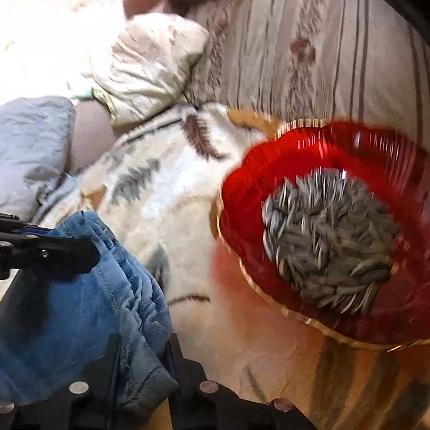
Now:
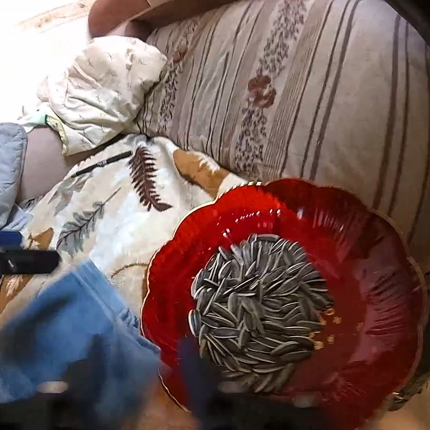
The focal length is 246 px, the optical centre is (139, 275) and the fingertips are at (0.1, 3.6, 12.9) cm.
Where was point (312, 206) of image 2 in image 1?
[365, 143]
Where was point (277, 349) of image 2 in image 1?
[356, 269]
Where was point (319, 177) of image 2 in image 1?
[366, 119]
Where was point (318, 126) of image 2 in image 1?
[358, 75]
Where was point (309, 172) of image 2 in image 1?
[357, 115]
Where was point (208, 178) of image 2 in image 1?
[264, 125]
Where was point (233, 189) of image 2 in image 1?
[292, 130]
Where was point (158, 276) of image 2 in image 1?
[228, 202]
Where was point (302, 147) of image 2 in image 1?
[347, 95]
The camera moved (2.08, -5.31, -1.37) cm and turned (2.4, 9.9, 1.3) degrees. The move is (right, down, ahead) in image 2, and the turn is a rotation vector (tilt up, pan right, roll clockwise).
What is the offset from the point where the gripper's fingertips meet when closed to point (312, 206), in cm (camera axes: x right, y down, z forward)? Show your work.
Same point in image 1: (365, 143)
Lens distortion: too large to triangulate
Depth ≈ 17.0 cm
Right of the camera ≈ 15.1 cm
Down from the camera ≈ -6.1 cm
From the fingertips = (right, down, depth) − fingertips = (15.1, -6.1, 17.0) − (0.1, 3.6, 12.9) = (15.0, -9.7, 4.1) cm
Would the fingertips close on that exact spot? no
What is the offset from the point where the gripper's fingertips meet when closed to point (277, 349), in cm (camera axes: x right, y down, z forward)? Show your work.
Same point in image 1: (356, 269)
Lens distortion: too large to triangulate
Depth ≈ 14.6 cm
Right of the camera ≈ 9.6 cm
Down from the camera ≈ 5.1 cm
From the fingertips = (right, down, depth) − fingertips = (9.6, 5.1, 14.6) − (0.1, 3.6, 12.9) = (9.5, 1.5, 1.7) cm
Would the fingertips close on that exact spot? no
